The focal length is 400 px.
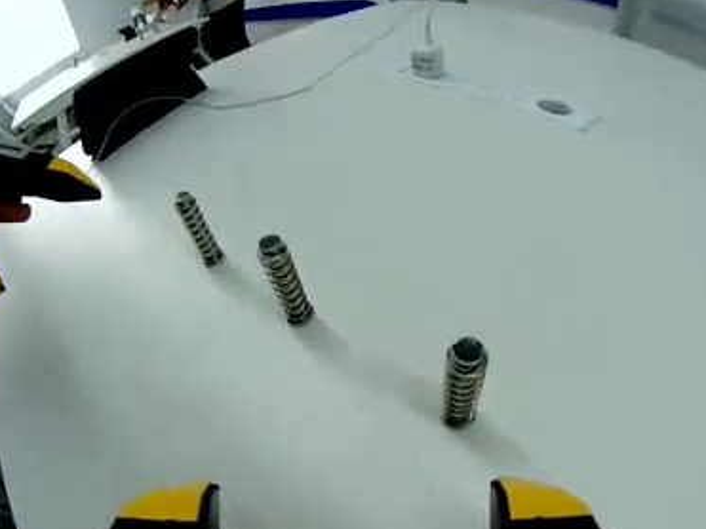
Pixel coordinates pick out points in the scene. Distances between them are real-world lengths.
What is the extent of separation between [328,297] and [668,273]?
226 mm

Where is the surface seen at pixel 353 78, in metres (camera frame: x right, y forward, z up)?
(0.000, 0.503, 0.252)

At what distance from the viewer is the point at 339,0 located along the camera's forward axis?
2.52 meters

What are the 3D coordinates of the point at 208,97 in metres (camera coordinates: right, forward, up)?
(-0.227, 0.568, 0.267)

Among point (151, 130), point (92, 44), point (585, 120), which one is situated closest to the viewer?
point (585, 120)

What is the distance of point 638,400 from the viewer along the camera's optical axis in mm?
155

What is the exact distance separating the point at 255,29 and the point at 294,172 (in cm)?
380.4

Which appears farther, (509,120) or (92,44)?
(92,44)

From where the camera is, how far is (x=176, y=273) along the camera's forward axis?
277 mm

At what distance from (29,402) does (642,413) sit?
0.39 metres

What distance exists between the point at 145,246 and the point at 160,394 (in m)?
0.15

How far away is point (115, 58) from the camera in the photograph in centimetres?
162.5

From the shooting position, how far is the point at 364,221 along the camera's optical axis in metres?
0.28

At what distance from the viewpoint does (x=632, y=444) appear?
5.56 inches

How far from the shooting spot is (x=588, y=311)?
0.20 meters

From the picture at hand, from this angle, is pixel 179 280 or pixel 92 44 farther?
pixel 92 44

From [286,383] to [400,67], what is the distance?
471 millimetres

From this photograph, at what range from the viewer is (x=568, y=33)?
0.64 meters

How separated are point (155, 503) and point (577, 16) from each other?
229.3cm

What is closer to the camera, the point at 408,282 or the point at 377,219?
the point at 408,282

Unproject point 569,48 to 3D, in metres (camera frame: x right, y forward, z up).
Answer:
(0.375, 0.554, 0.388)

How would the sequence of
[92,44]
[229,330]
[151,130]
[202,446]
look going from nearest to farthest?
[202,446] < [229,330] < [151,130] < [92,44]

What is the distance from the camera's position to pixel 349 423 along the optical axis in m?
0.18
